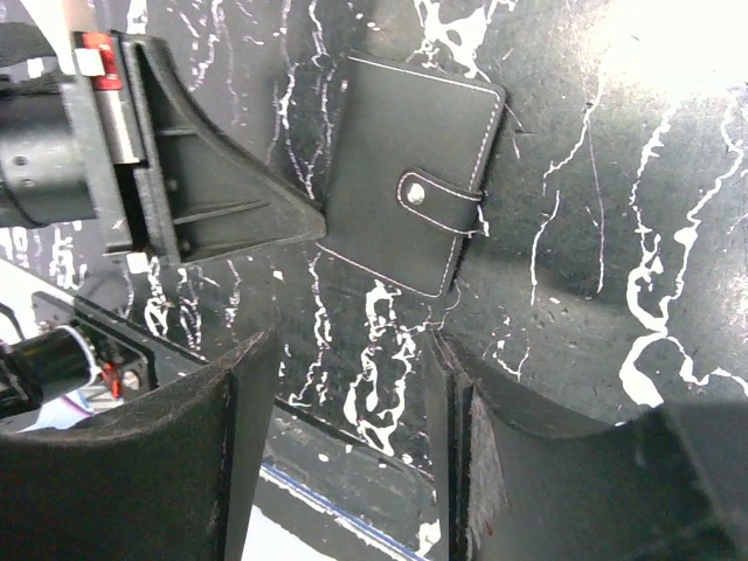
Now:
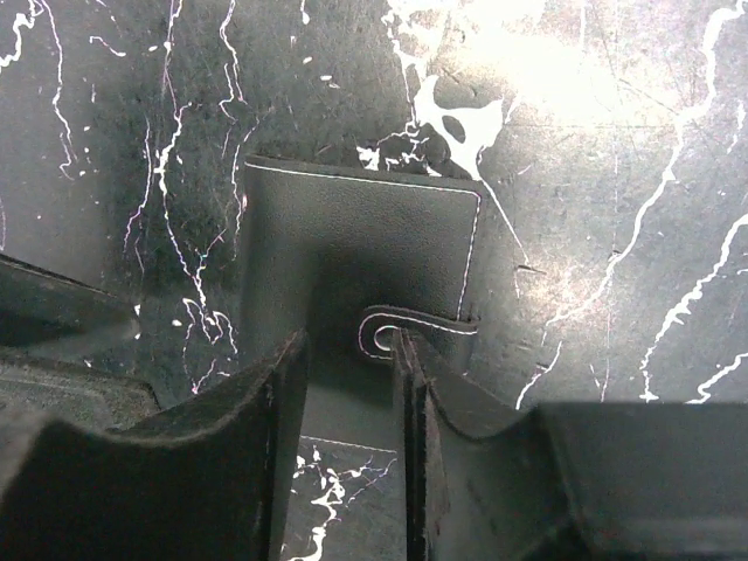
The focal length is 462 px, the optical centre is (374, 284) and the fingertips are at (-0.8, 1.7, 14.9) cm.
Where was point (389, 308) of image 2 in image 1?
[421, 171]
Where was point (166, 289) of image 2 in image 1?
[294, 193]
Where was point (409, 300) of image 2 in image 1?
[434, 168]
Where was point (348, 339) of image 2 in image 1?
[392, 191]
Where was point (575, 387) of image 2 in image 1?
[577, 230]
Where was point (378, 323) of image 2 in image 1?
[412, 181]
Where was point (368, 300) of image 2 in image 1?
[407, 164]
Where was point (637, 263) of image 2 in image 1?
[607, 110]
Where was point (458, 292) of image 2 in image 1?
[472, 168]
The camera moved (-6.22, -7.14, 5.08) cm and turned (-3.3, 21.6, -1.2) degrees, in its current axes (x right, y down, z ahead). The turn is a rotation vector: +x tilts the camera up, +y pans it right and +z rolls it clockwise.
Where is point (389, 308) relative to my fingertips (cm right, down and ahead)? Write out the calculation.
Same point in image 1: (421, 171)
Lens distortion: small
Without the rotation = (421, 171) rotated by (3.3, -21.6, 1.2) degrees = (245, 137)
Parallax in y = 137 - 308 = -171 px
Pixels from centre = 137 - 284 = -147 px
Depth = (focal length * move down - pixels from centre * move ahead) / parallax = (462 * (-7.14) - (-147) * 5.08) / (-171) = (-3298.68 - (-746.76)) / (-171) = -2551.92 / (-171) = 14.9 cm
Right of the camera = (x - centre x) * depth / focal length = (389 - 374) * 14.9 / 462 = 0.5 cm
Down from the camera = (y - centre y) * depth / focal length = (308 - 284) * 14.9 / 462 = 0.8 cm
Offset = (right, down, depth) - fingertips = (0.5, 0.8, 14.9) - (-0.8, 1.7, 14.9) = (1.3, -0.9, 0.0) cm
Between the fingers? maybe
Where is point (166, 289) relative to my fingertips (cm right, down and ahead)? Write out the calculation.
Same point in image 1: (294, 193)
Lens distortion: small
Without the rotation = (294, 193) rotated by (3.3, -21.6, 1.2) degrees = (92, 144)
Parallax in y = 144 - 289 = -145 px
Pixels from centre = 144 - 284 = -140 px
Depth = (focal length * move down - pixels from centre * move ahead) / parallax = (462 * (-7.14) - (-140) * 5.08) / (-145) = (-3298.68 - (-711.2)) / (-145) = -2587.48 / (-145) = 17.8 cm
Right of the camera = (x - centre x) * depth / focal length = (166 - 374) * 17.8 / 462 = -8.0 cm
Down from the camera = (y - centre y) * depth / focal length = (289 - 284) * 17.8 / 462 = 0.2 cm
Offset = (right, down, depth) - fingertips = (-8.0, 0.2, 17.8) - (-0.8, 1.7, 14.9) = (-7.2, -1.5, 2.9) cm
Between the fingers? no
